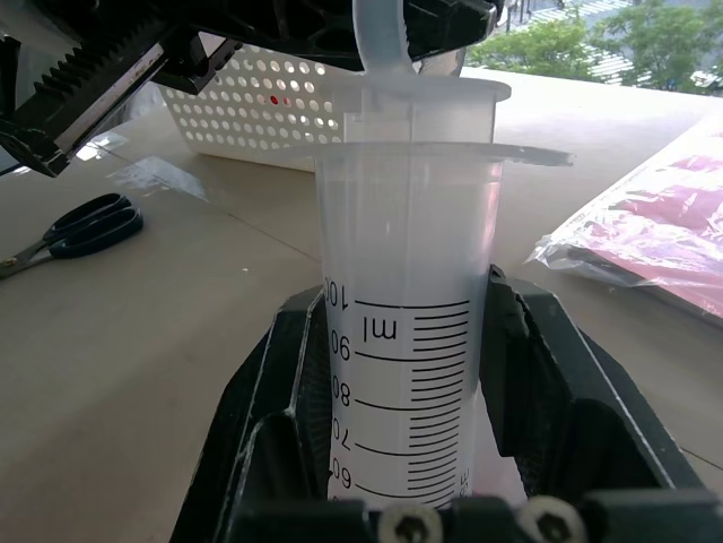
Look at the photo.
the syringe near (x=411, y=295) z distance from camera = 8 centimetres.
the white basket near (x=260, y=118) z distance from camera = 38 centimetres.
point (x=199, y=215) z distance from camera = 37 centimetres.
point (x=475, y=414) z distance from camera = 9 centimetres.
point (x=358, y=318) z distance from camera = 8 centimetres.
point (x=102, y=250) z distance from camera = 35 centimetres.
